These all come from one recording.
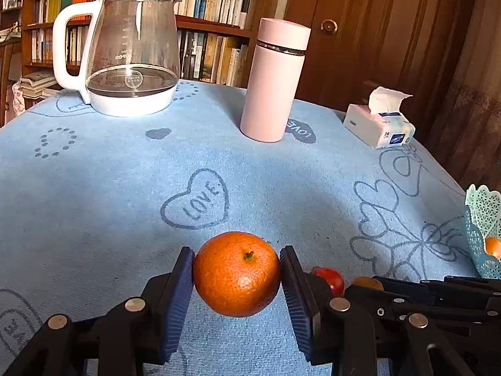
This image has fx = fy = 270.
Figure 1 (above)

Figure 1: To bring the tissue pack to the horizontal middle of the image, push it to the left.
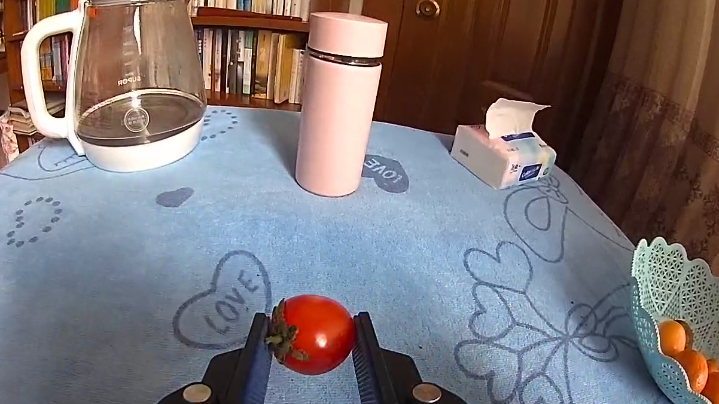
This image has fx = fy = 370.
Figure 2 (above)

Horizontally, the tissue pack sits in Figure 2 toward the right.
